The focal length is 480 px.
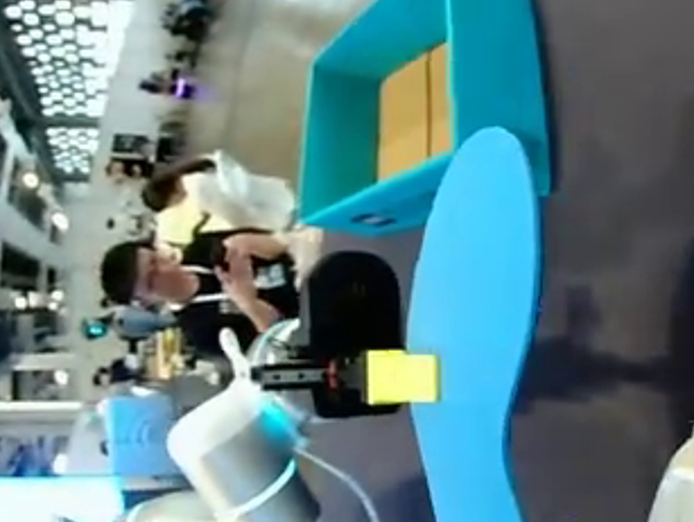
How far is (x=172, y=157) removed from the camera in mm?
7320

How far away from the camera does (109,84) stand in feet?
21.547

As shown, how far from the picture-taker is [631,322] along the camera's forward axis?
14.83 inches

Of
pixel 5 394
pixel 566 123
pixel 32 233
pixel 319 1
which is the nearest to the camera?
pixel 566 123

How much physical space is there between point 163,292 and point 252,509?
3.893 ft

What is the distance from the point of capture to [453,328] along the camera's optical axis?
0.203 meters

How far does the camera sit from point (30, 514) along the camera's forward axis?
1351 millimetres

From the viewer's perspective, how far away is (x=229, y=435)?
1.337ft

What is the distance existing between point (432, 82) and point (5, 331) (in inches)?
302.27

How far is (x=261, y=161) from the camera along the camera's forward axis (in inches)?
162.02

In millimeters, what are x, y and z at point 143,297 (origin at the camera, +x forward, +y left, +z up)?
(1411, 644, -90)

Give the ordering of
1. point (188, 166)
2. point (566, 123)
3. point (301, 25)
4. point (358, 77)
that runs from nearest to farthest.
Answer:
1. point (566, 123)
2. point (358, 77)
3. point (188, 166)
4. point (301, 25)

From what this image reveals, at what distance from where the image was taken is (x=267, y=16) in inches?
182.63

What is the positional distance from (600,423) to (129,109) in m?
7.878

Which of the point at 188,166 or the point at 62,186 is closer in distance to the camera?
the point at 188,166

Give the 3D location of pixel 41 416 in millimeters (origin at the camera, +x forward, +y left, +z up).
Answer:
(5316, 4256, -1873)

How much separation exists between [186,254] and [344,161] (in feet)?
3.313

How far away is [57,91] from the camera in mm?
6354

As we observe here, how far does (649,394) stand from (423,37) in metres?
0.587

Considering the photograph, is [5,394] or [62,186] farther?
[62,186]

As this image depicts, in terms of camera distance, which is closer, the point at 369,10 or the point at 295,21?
the point at 369,10

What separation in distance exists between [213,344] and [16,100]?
743.7 centimetres

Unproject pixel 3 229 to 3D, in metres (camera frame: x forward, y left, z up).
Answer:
(6.195, 5.471, 0.834)
